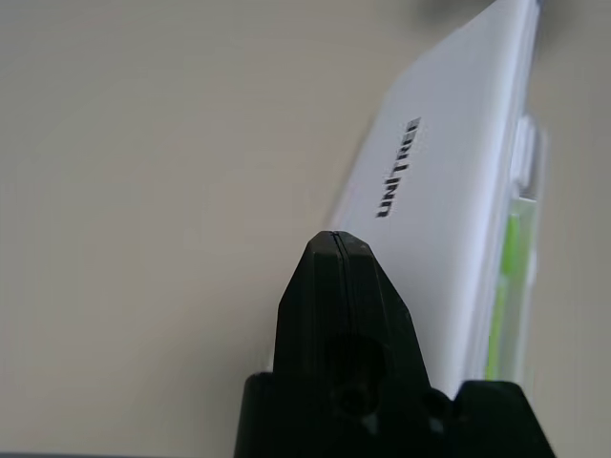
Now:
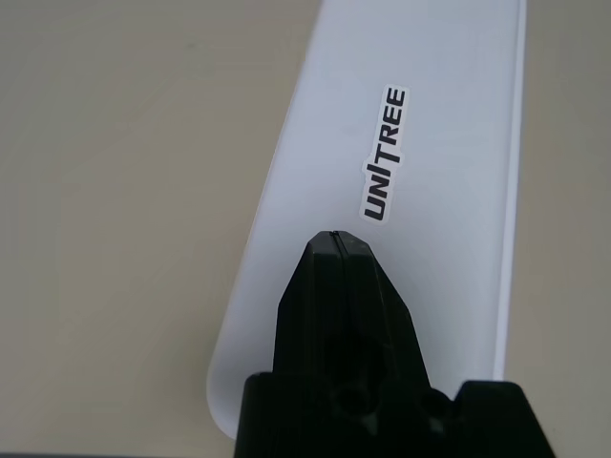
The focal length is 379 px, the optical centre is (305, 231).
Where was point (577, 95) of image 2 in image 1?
[591, 214]
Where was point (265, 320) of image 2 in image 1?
hidden
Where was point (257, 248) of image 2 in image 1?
hidden
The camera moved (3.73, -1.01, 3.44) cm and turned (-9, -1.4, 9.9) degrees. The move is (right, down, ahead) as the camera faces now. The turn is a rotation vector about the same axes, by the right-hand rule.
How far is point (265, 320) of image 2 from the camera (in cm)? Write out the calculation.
In image 1: hidden, so can't triangulate
Estimated depth: about 12.0 cm
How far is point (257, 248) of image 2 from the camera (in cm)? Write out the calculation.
In image 1: hidden, so can't triangulate
Estimated depth: about 13.2 cm
